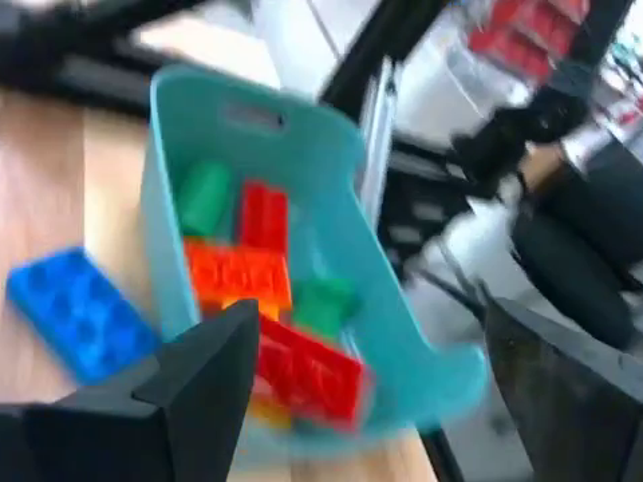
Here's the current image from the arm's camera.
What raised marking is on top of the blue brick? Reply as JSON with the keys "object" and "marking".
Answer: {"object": "blue brick", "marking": "round studs"}
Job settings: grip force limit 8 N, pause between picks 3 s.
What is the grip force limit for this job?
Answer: 8 N
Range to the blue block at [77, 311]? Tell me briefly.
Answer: Roughly 7.6 inches from the viewpoint.
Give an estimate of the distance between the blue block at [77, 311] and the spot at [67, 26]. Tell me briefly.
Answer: Estimated: 6.5 inches.
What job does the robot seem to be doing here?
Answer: Sorting toy bricks with a bin
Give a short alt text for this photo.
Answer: Gripper over a teal bin of toy bricks
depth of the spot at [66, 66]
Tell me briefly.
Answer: Estimated at 10.8 inches.
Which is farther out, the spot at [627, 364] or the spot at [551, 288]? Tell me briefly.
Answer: The more distant is the spot at [551, 288].
